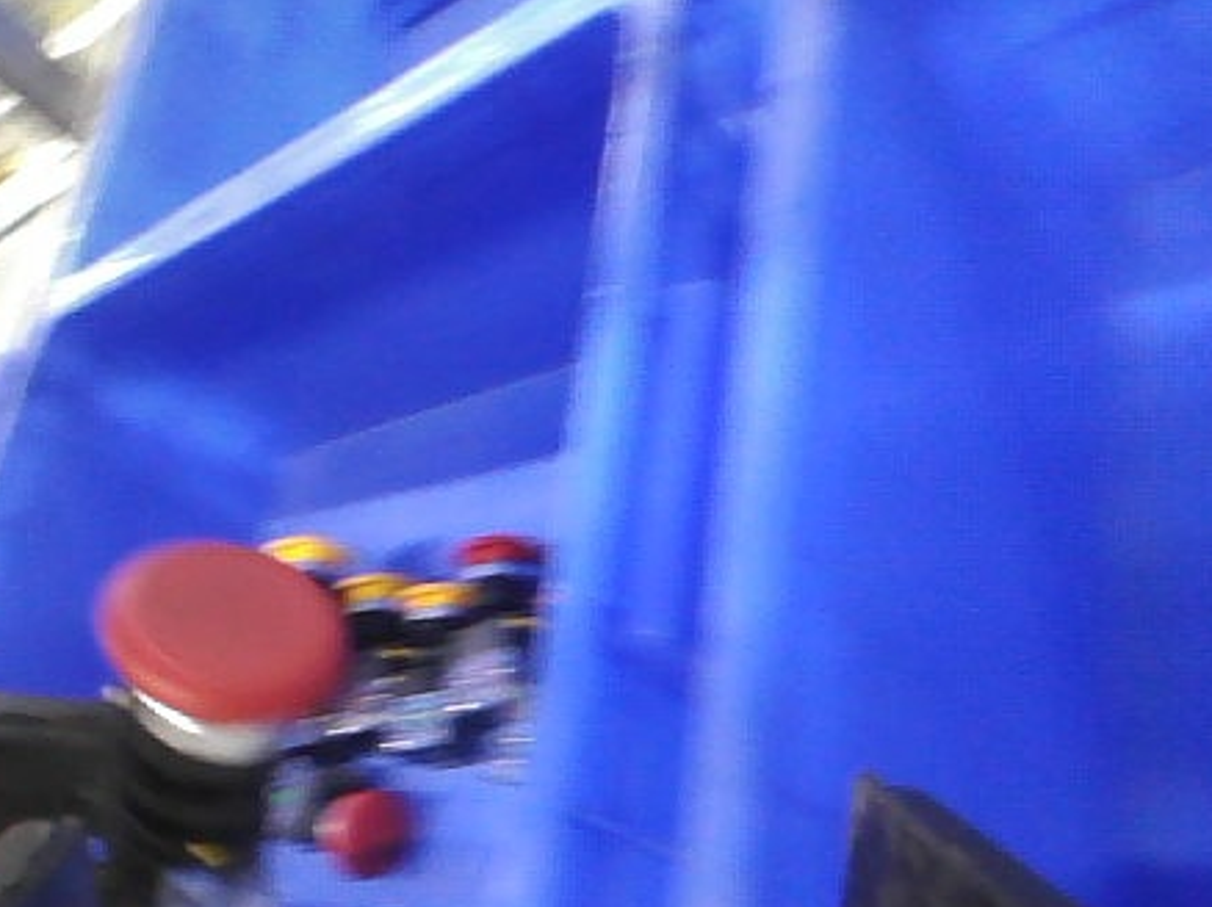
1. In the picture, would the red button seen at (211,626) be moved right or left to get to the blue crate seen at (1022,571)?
Right
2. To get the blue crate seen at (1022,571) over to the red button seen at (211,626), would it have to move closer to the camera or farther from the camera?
Closer
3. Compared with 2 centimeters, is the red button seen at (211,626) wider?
Yep
